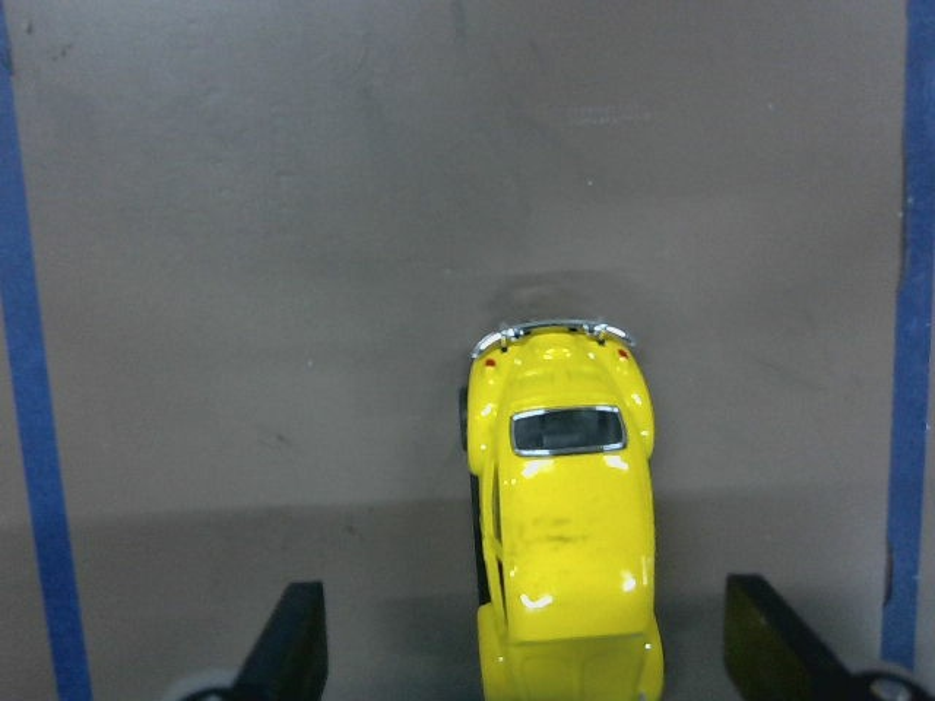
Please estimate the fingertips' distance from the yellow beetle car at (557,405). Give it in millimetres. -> 47
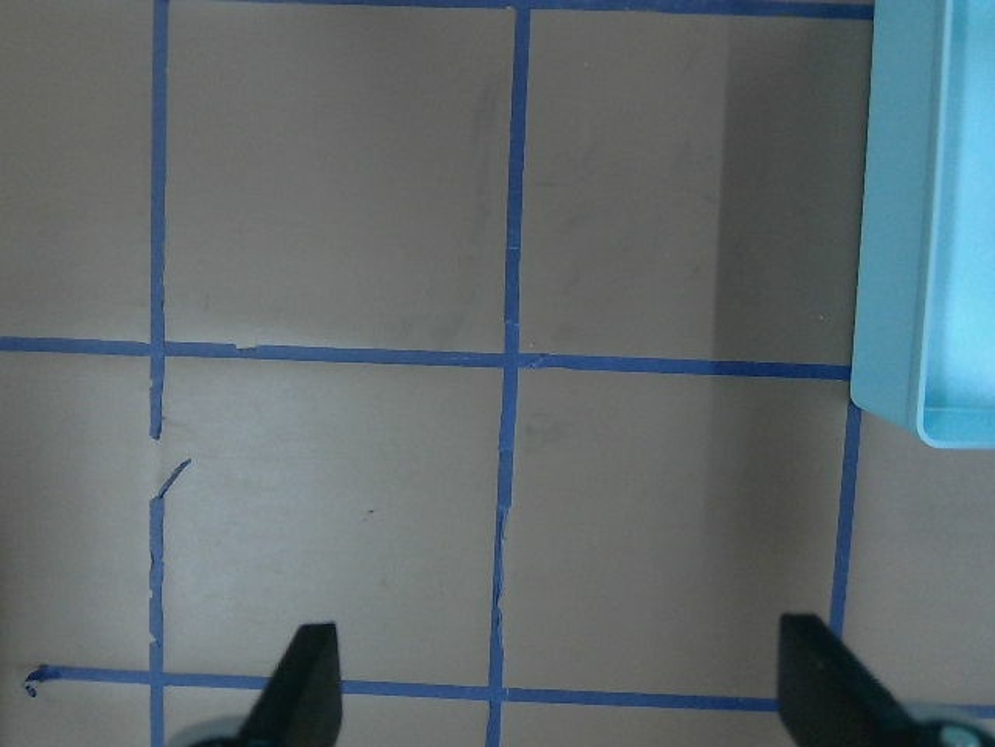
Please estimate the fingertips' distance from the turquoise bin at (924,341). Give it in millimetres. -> 332
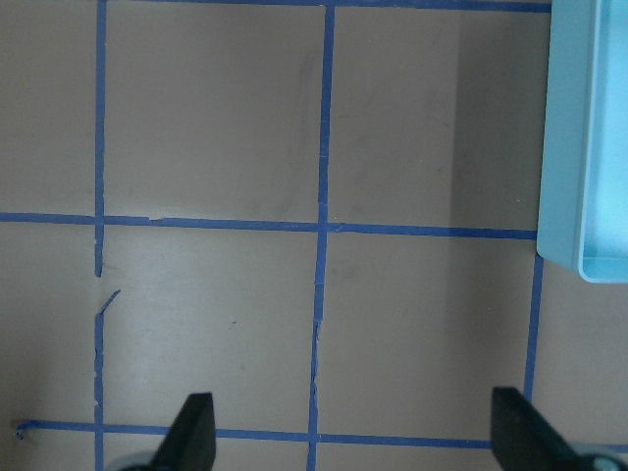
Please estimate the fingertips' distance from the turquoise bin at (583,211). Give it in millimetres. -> 333
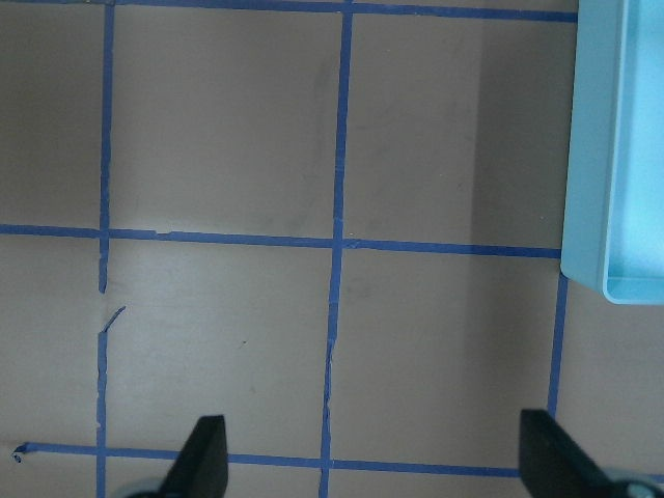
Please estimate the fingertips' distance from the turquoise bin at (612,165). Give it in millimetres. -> 349
